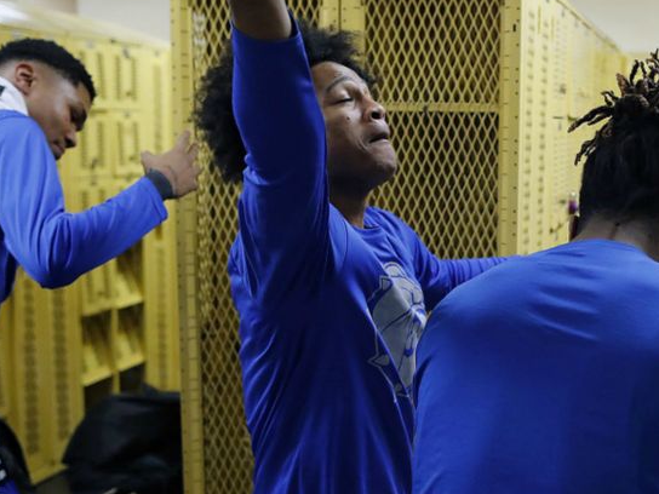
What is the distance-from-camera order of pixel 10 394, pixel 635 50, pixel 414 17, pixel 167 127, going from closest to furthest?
pixel 414 17 → pixel 10 394 → pixel 167 127 → pixel 635 50

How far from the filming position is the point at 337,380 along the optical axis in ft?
4.82

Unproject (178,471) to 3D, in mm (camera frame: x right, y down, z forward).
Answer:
(-545, 815, 3479)

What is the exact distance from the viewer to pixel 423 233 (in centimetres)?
242

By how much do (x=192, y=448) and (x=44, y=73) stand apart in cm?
102

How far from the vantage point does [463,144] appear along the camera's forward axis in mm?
2367

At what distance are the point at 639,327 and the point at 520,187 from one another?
4.35 ft

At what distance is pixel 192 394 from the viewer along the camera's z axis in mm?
2471

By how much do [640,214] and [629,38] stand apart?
5899mm

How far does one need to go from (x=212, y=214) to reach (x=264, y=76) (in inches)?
52.9

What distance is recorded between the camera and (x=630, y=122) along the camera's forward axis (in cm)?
119

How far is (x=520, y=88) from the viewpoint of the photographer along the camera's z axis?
2.27 m

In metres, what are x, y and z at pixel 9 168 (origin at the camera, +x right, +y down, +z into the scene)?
(-0.65, -0.16, 1.98)

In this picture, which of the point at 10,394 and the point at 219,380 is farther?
the point at 10,394

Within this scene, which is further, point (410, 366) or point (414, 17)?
point (414, 17)

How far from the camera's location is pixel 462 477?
1.08 m

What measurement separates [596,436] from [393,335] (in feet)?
1.81

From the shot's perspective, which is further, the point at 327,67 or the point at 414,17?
the point at 414,17

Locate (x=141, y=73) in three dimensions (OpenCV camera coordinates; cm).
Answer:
(-93, -86, 482)

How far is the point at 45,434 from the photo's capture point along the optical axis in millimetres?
3939

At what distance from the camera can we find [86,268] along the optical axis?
1.95 m

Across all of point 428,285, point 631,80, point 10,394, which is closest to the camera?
point 631,80

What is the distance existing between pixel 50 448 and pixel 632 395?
133 inches
